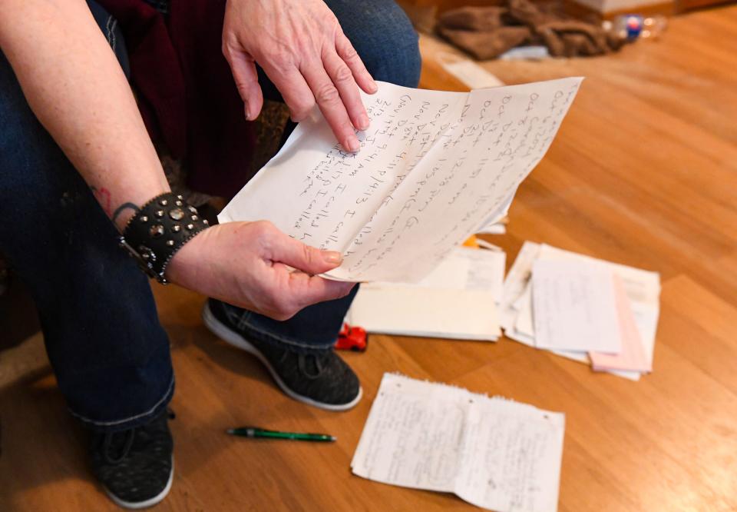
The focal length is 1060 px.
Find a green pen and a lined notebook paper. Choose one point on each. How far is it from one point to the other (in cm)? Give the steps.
Green pen: at (279, 434), depth ≈ 122.6 cm
Lined notebook paper: at (463, 446), depth ≈ 123.6 cm
Difference across the image ≈ 21.5 cm
Depth difference = 123.6 - 122.6 = 1.0 cm
Distance = √(difference across the image² + depth difference²) = √(21.5² + 1.0²) = 21.5 cm
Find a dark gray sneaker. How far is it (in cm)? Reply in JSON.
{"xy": [289, 364], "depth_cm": 128.1}
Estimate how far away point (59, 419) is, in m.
1.237
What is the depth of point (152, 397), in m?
1.162
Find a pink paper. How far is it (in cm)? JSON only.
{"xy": [628, 340], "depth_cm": 139.4}
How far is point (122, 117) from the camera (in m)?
0.963
